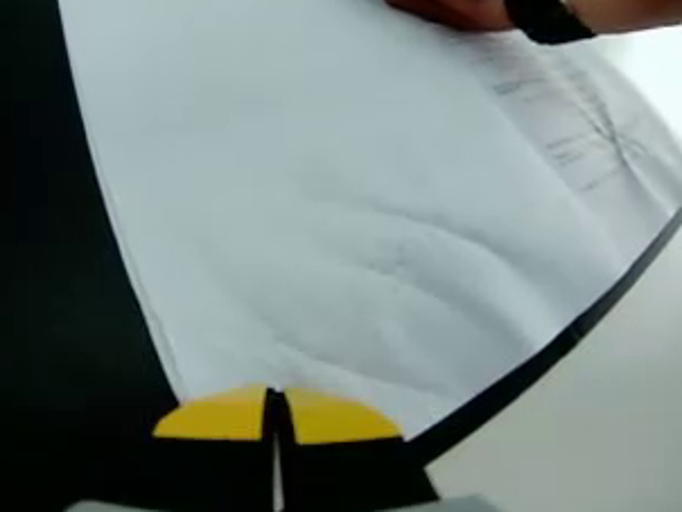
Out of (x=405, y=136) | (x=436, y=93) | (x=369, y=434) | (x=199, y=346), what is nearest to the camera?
(x=369, y=434)

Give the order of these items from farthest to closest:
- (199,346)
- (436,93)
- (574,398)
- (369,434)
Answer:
(436,93)
(574,398)
(199,346)
(369,434)

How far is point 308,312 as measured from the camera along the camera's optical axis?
5.71 inches

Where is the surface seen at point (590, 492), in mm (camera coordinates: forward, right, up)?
(142, 93, -90)

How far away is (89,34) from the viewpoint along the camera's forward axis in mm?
184

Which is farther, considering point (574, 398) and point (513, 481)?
point (574, 398)

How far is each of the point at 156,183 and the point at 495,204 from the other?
13.3cm

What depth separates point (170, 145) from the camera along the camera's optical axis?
164 mm

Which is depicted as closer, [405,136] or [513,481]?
[513,481]

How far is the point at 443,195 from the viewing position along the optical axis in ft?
0.610

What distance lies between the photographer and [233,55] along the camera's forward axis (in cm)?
20.1

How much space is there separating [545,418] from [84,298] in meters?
0.158

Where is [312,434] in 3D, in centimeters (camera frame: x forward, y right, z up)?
(9.5, -0.5, -3.8)

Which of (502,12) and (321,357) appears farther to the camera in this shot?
(502,12)

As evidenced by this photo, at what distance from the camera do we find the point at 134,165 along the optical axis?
0.155m

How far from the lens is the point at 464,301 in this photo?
0.162 metres

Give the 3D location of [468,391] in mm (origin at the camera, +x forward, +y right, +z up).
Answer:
(147, 42, -45)

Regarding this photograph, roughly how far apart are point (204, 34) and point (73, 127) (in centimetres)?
8.5

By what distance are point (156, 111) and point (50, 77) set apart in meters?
0.055

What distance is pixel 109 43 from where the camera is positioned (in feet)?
0.604

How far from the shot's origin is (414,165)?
190mm

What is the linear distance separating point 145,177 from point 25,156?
48mm

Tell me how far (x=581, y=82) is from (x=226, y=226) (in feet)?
0.879
